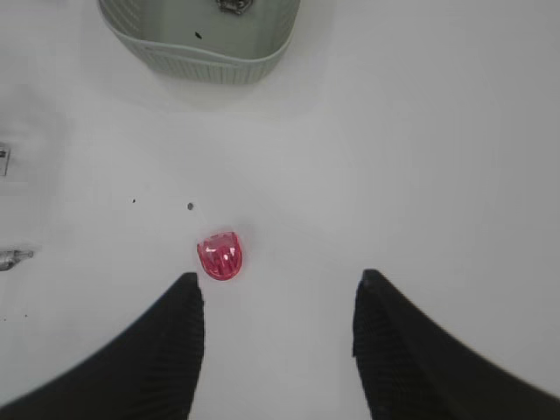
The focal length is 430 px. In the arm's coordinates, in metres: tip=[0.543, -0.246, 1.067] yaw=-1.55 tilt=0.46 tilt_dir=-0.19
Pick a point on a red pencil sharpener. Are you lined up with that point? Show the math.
Red pencil sharpener: at (220, 255)
Spot straight below the gripper: (242, 227)
Offset right in the picture ≈ -0.020 m
Offset up in the picture ≈ -0.024 m
Picture right, in the arm's axes = (cos(yaw), sin(yaw)) = (cos(-1.55), sin(-1.55)) = (0.021, -1.000)
Picture up, in the arm's axes = (-sin(yaw), cos(yaw)) = (1.000, 0.021)
Move = offset right * picture right + offset up * picture up = -0.020 * (0.021, -1.000) + (-0.024) * (1.000, 0.021) = (-0.024, 0.019) m
Target = tip + move = (0.543, -0.246) + (-0.024, 0.019) = (0.519, -0.227) m
Distance to move = sqrt((-0.024)^2 + 0.019^2) = 0.031 m
Lined up (within 0.02 m)? 0.031 >= 0.02, so no
